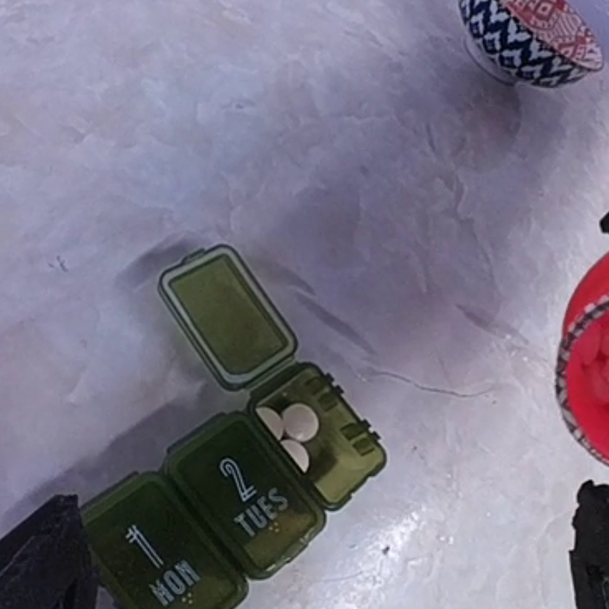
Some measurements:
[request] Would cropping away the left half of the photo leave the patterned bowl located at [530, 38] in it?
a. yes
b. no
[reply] a
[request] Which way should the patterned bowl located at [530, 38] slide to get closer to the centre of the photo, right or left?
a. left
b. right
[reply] a
